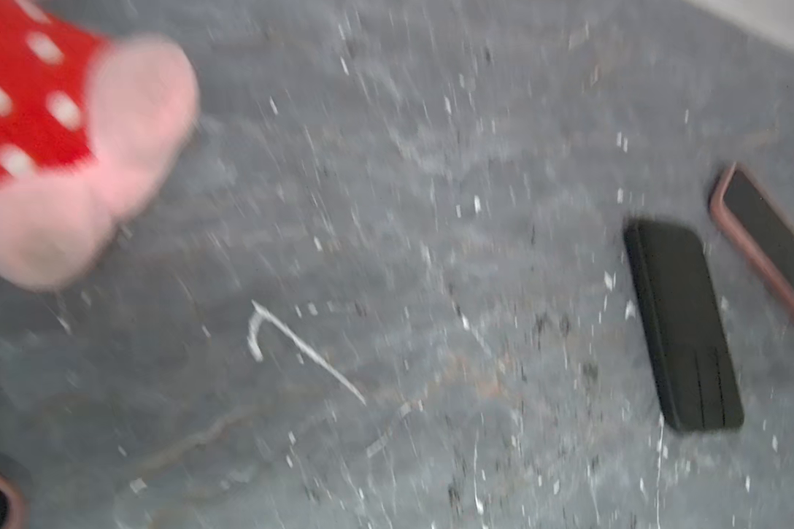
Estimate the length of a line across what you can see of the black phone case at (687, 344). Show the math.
True span: about 14.9 cm
Opposite edges: (659, 221), (707, 430)
Apparent span = sqrt((707 - 659)^2 + (430 - 221)^2) = 214 px
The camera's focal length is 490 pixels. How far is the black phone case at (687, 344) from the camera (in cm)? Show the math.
Depth = focal length * true span / apparent span = 490 * 14.9 / 214 = 34.1 cm
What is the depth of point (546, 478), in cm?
27.8
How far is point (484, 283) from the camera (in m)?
0.301
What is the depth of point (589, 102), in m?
0.402
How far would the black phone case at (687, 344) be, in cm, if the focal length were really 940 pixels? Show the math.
Depth = focal length * true span / apparent span = 940 * 14.9 / 214 = 65.4 cm
